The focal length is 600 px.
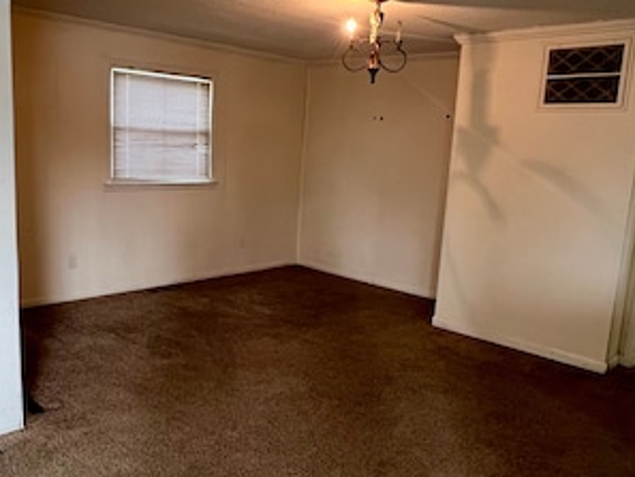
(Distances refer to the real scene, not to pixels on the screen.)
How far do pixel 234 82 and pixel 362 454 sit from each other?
13.8ft

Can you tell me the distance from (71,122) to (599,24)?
3922 mm

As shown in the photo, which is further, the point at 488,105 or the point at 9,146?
the point at 488,105

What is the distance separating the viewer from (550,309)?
4517 mm

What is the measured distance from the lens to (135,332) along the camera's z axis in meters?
4.35

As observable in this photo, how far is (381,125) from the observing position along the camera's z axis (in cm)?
626

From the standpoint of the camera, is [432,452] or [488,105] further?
[488,105]

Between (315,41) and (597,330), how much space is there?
3181mm

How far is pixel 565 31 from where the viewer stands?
428cm

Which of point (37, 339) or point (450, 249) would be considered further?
point (450, 249)

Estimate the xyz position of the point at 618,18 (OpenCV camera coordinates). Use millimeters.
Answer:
(1857, -1383, 4061)

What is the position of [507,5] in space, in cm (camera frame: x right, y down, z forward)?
(109, -137, 371)

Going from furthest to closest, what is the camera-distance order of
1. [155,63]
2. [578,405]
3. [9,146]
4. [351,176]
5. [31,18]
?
[351,176]
[155,63]
[31,18]
[578,405]
[9,146]

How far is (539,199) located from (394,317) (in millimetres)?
1539

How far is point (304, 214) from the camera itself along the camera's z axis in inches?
278

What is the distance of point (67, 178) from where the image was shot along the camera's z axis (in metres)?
4.84

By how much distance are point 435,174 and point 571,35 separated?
1.92 meters

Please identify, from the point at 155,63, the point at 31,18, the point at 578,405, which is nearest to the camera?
the point at 578,405

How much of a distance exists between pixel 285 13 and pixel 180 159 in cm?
207

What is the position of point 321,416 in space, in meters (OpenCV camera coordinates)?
(0.00, 0.96, 3.27)

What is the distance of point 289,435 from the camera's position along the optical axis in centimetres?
302

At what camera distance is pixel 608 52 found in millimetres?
4199

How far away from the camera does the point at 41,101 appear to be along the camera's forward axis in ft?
15.0
